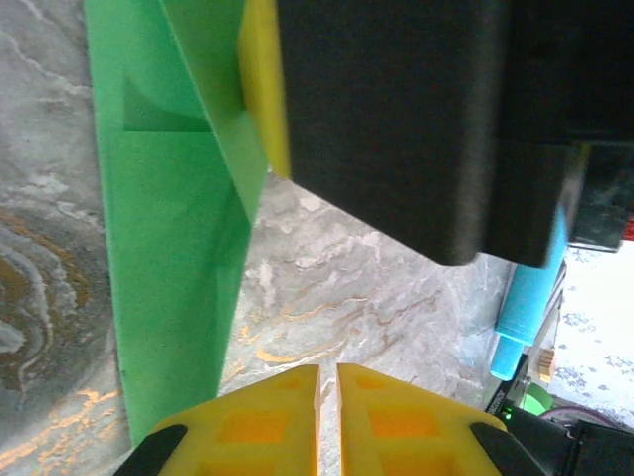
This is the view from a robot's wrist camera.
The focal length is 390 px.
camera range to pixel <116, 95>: 0.083 m
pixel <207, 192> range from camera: 0.104 m
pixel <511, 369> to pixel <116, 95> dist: 0.361 m
